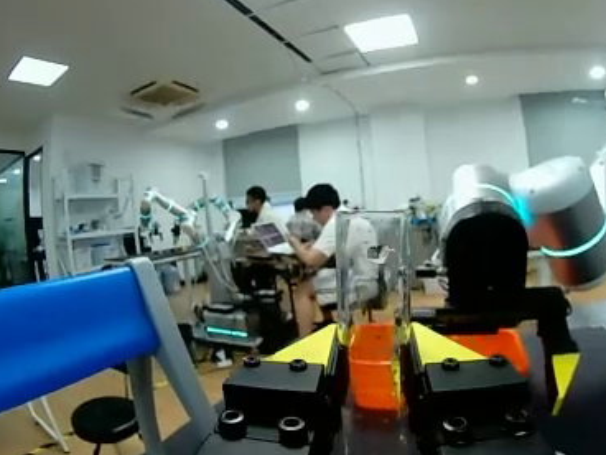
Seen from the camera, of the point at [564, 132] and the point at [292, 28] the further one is the point at [564, 132].
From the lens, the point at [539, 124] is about 4.26 meters away.
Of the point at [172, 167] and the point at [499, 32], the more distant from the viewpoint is the point at [172, 167].
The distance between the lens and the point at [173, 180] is 5.58 meters.
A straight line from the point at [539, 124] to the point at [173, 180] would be 5.95 meters long.
